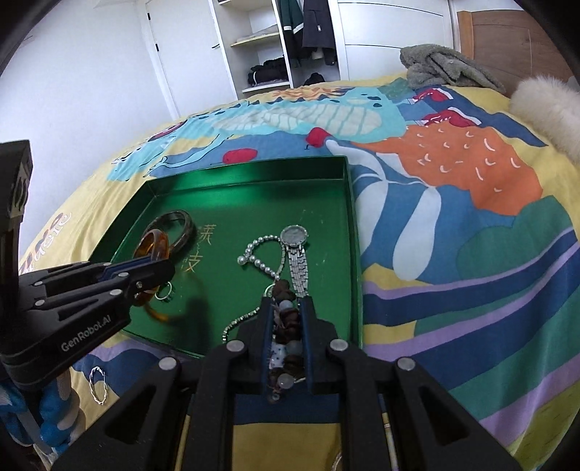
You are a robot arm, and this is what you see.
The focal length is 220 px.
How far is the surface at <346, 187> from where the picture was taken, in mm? 225
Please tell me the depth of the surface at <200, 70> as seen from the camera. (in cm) 154.7
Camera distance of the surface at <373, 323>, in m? 0.128
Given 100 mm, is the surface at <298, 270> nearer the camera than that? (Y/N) N
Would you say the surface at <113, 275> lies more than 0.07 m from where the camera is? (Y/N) Y
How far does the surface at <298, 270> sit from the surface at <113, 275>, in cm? 13.7
